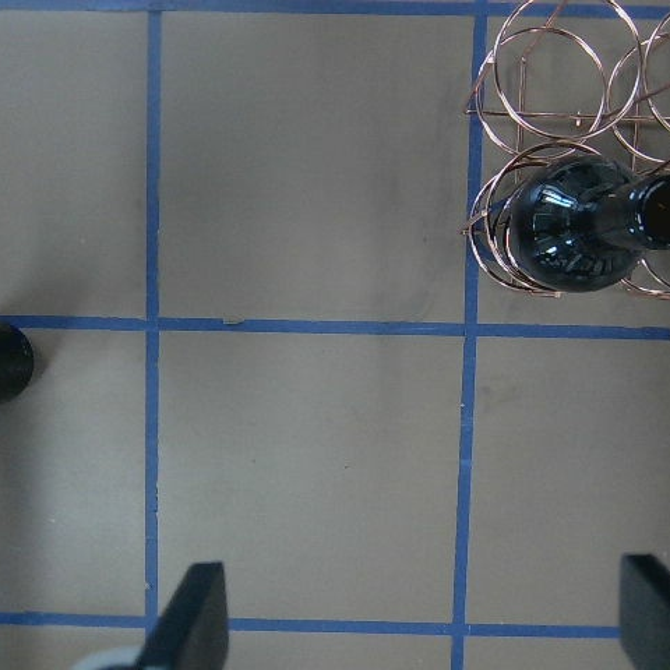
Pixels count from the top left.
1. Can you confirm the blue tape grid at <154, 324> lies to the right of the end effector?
No
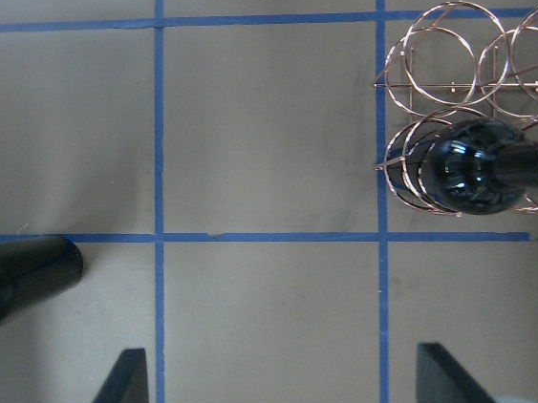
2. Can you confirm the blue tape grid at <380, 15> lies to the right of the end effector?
Yes
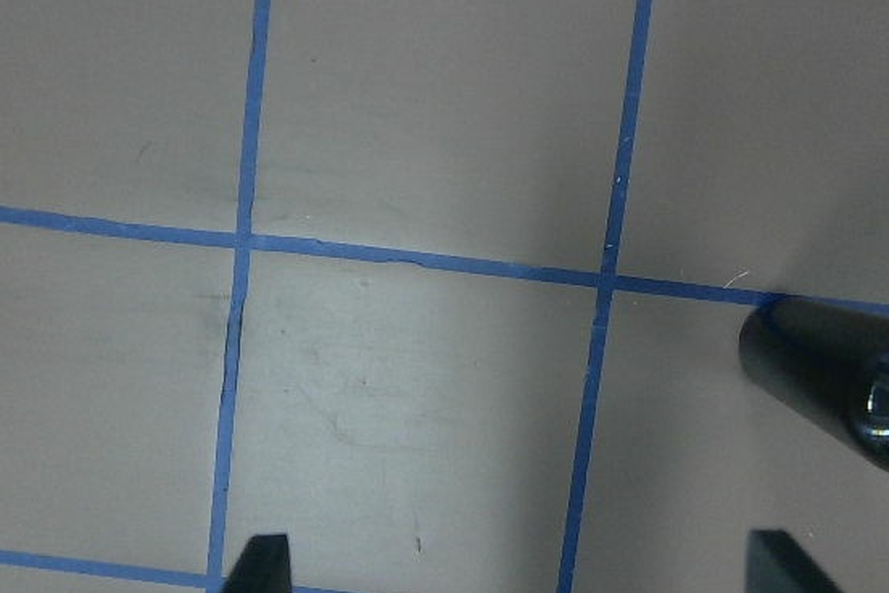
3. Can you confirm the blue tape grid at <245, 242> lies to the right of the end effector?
No
